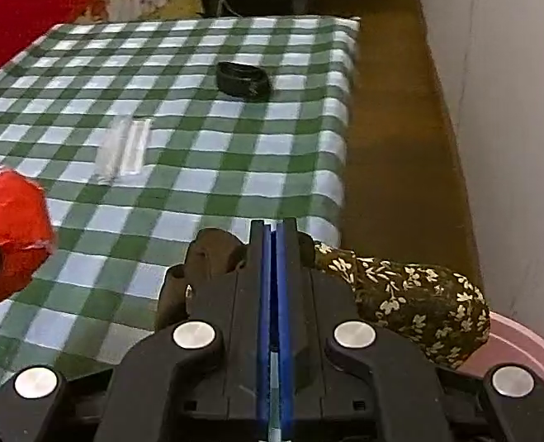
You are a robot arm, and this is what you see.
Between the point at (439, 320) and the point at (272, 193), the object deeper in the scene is the point at (272, 193).
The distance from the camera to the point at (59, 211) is 0.417 m.
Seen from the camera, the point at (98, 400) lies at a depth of 0.076 m.
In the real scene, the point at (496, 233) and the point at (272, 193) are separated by 0.335 m, point to point.
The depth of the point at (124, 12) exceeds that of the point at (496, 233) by 0.359 m.
